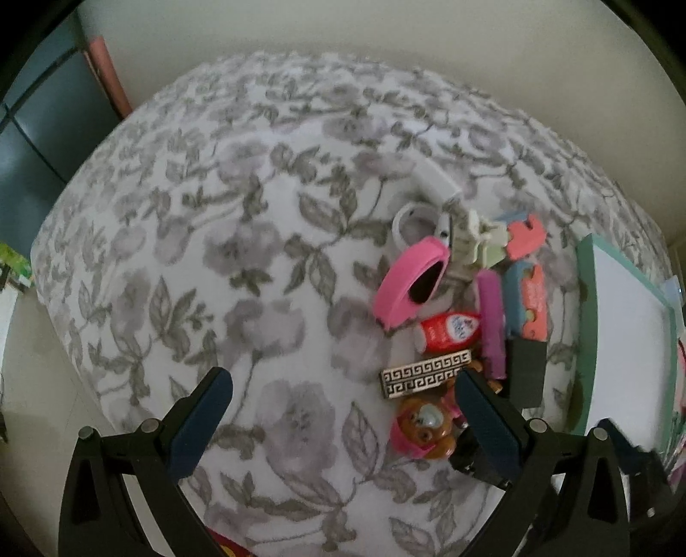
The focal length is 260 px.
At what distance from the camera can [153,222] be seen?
231 millimetres

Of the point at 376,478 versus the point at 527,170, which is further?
the point at 527,170

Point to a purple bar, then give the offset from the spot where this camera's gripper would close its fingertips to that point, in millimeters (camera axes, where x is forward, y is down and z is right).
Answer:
[491,325], offset (31, -13, 104)

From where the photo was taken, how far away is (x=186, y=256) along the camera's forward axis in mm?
214

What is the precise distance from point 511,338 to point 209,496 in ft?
0.852

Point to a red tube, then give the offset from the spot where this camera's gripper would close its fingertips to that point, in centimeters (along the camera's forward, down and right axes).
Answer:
(448, 330), offset (3.9, -1.0, 7.3)

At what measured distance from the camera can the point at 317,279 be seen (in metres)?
0.204

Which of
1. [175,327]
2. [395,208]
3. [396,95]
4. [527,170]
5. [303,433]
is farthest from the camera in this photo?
[396,95]

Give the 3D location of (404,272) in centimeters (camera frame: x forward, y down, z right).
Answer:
(15.0, -1.3, 3.6)

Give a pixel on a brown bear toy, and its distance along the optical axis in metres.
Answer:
(424, 428), 0.136 metres

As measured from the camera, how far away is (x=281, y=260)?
0.689 ft

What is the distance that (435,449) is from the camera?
133 millimetres

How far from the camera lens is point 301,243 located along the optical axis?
215mm

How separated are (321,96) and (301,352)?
34.9cm

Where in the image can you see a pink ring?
[411,282]

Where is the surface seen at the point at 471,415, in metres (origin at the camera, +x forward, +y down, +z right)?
(0.089, 0.049, 0.052)

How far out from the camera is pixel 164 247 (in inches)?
8.63

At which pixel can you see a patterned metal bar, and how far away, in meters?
[424, 375], 0.165 meters

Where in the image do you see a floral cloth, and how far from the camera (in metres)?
(257, 256), 0.212 metres

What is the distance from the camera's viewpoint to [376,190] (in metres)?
0.234

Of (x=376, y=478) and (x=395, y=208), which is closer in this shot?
(x=376, y=478)

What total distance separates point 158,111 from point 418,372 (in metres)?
0.623

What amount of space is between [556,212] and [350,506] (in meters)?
0.366
